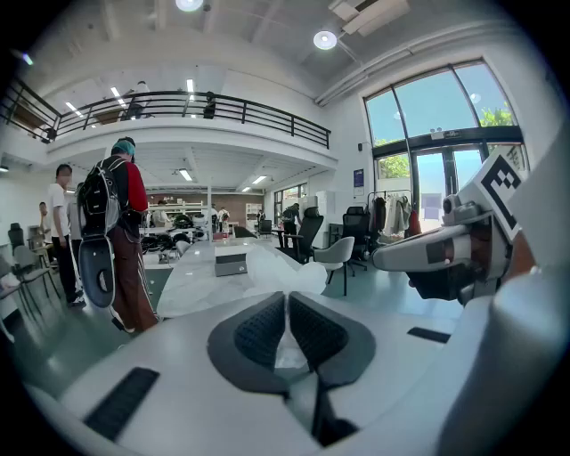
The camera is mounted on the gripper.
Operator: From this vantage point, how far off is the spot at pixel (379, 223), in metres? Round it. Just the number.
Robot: 2.58
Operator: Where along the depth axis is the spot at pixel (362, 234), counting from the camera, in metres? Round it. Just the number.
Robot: 2.25
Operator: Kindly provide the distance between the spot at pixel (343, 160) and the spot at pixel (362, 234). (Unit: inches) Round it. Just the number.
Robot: 93
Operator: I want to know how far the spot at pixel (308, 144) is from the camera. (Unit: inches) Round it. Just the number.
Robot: 121
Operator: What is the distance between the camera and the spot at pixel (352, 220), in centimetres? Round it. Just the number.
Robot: 246
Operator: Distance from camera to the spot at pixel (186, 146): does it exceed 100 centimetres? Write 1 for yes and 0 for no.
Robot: 1
